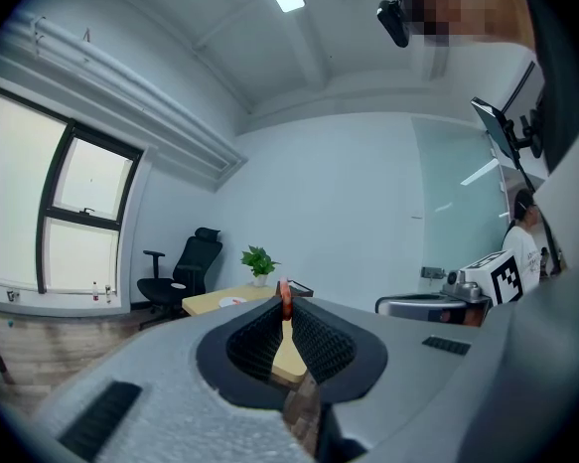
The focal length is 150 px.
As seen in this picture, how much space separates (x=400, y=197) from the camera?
1.060 metres

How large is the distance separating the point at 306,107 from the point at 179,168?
1.880 metres

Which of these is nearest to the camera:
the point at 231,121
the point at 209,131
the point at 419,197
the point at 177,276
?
the point at 419,197

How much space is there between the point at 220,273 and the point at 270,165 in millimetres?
1477

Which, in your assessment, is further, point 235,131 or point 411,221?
point 235,131

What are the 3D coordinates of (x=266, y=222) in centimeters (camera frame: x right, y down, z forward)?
(-24.4, -10.0, 157.8)

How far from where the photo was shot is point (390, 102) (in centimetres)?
121.5

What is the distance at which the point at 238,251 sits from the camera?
169.2cm

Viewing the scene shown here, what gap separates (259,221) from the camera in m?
1.617

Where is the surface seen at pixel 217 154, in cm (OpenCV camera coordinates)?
(-93.4, -100.1, 169.6)

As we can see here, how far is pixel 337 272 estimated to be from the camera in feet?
3.996

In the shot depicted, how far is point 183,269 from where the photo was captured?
107.2 cm

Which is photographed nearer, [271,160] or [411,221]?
[411,221]

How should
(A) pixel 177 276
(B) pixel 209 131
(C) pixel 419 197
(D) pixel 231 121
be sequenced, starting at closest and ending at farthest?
(C) pixel 419 197 < (B) pixel 209 131 < (A) pixel 177 276 < (D) pixel 231 121

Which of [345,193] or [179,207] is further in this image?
[179,207]

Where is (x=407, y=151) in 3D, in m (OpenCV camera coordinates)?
(1.074, -0.706, 1.044)

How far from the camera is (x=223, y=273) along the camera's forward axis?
175.5 cm

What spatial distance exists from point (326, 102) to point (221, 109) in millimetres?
1488

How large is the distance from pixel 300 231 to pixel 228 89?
2.419 meters

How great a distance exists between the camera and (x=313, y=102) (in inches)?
65.45

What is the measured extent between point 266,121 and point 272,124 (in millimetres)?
158

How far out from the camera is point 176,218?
1.569m

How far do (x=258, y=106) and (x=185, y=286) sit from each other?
2.938 meters
